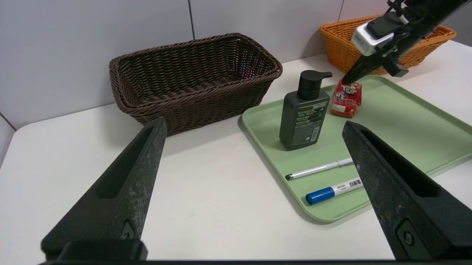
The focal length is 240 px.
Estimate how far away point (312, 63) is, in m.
0.65
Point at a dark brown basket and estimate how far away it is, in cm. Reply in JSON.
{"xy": [192, 82], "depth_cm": 55.6}
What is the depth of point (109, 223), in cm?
6.4
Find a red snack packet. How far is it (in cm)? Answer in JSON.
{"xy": [346, 98], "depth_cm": 47.4}
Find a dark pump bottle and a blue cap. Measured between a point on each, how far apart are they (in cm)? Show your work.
Dark pump bottle: pixel (305, 101), depth ≈ 34.9 cm
Blue cap: pixel (320, 195), depth ≈ 33.2 cm
Gap across the image ≈ 13.5 cm
Depth gap = 34.9 − 33.2 = 1.7 cm
Total distance = √(gap across the image² + depth gap²) = √(13.5² + 1.7²) = 13.6 cm
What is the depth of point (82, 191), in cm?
36.8
